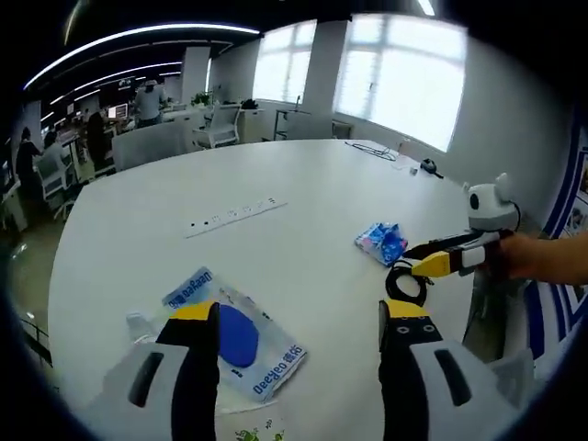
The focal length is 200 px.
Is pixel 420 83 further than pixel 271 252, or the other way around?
pixel 420 83

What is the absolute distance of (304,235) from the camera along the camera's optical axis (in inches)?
17.31

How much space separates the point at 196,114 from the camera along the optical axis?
228.0 cm

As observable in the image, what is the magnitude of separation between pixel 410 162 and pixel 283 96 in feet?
9.43

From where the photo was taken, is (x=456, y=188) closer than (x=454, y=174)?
Yes

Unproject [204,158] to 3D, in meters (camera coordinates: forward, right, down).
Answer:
(0.757, -0.423, -0.265)

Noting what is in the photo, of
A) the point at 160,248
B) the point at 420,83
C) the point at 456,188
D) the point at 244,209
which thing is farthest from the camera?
the point at 420,83

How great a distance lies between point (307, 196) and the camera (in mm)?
598

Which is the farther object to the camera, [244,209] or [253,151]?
[253,151]

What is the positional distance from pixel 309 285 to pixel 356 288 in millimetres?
92

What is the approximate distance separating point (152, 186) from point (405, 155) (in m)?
1.94

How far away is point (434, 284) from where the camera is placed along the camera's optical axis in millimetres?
333

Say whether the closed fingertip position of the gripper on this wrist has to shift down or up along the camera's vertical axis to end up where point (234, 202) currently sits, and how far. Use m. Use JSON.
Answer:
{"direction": "up", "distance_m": 0.093}

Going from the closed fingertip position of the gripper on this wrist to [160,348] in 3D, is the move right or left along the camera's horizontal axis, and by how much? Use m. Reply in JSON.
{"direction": "left", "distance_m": 0.051}

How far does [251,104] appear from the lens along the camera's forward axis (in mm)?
2962

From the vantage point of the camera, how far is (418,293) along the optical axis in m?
0.33

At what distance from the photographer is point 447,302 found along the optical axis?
311mm

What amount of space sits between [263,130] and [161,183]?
308.0cm

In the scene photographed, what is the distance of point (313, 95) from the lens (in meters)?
2.65

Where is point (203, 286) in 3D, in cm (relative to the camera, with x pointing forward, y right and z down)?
(27.0, -15.4, 10.9)

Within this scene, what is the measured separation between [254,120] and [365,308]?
3397 mm

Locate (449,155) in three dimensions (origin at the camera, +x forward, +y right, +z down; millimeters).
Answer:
(1603, 1681, -701)

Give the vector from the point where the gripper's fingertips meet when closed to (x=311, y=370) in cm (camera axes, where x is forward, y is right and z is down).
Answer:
(8.0, 1.9, 15.8)

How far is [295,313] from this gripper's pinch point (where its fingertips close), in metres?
0.18

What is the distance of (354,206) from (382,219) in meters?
0.10

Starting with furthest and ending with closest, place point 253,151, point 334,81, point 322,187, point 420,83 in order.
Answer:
1. point 334,81
2. point 420,83
3. point 253,151
4. point 322,187

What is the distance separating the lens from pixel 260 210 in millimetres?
494
